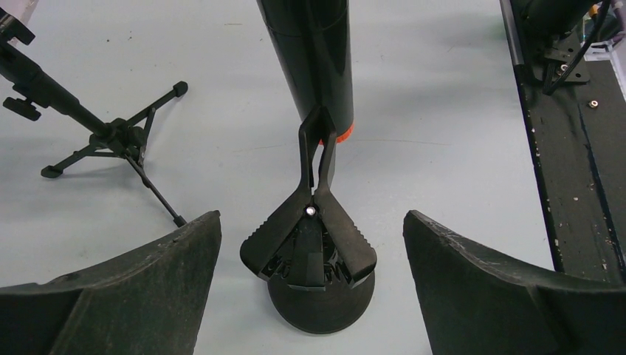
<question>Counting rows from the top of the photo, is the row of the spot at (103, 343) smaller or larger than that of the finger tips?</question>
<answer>larger</answer>
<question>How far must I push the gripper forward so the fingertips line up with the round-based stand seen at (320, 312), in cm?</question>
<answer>1.6</answer>
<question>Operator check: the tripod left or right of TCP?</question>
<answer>left</answer>
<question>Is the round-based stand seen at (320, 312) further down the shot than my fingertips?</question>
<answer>yes</answer>
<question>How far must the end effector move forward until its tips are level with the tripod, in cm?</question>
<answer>16.2</answer>
